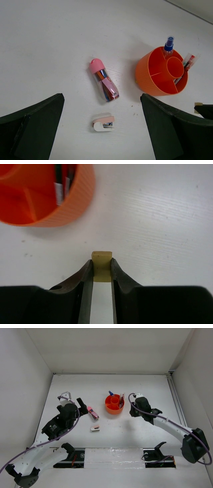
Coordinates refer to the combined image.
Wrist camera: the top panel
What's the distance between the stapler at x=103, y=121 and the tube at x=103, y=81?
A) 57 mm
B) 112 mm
B

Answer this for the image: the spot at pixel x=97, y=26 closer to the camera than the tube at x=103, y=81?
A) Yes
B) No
B

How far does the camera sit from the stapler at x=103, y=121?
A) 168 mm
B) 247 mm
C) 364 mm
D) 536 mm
C

